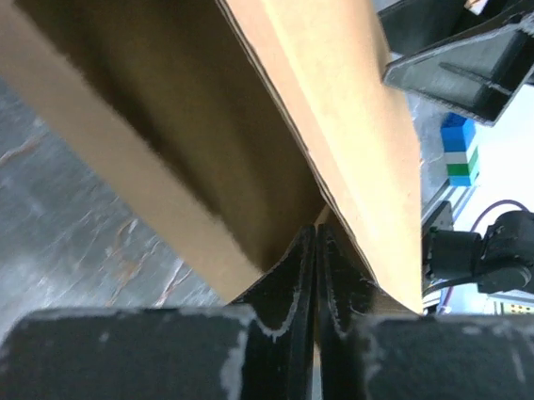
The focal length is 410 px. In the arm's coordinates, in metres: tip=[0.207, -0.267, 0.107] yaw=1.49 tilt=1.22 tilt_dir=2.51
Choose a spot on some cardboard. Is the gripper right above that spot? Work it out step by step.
Cardboard: pixel (196, 67)
Where the gripper would land: (155, 224)
Error right in the picture ≈ 0.015 m
Error up in the picture ≈ 0.084 m
Picture right, in the arm's axes = (cos(yaw), sin(yaw)) = (cos(1.49), sin(1.49)) = (0.081, 0.997)
Picture up, in the arm's axes = (-sin(yaw), cos(yaw)) = (-0.997, 0.081)
Move = error right × picture right + error up × picture up = 0.015 × (0.081, 0.997) + 0.084 × (-0.997, 0.081) = (-0.083, 0.022) m
Goal = tip + move = (0.207, -0.267) + (-0.083, 0.022) = (0.124, -0.245) m
Distance to move = √((-0.083)² + 0.022²) = 0.086 m
Lined up (within 0.02 m)? 0.086 ≥ 0.02, so no
